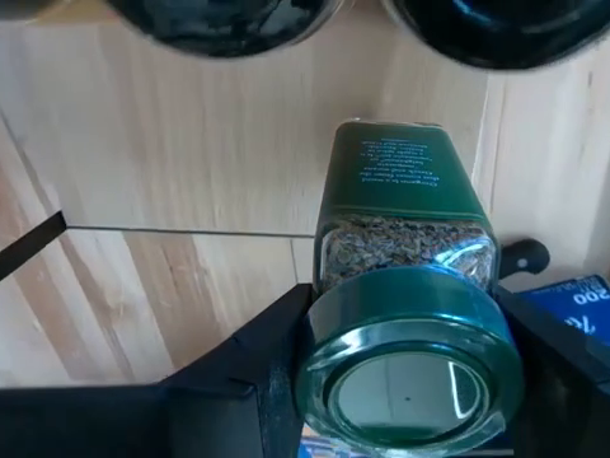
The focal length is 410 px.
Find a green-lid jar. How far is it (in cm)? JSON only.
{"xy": [407, 286], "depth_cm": 7.2}
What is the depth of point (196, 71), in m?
0.21
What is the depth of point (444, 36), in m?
0.07
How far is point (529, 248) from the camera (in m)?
0.24
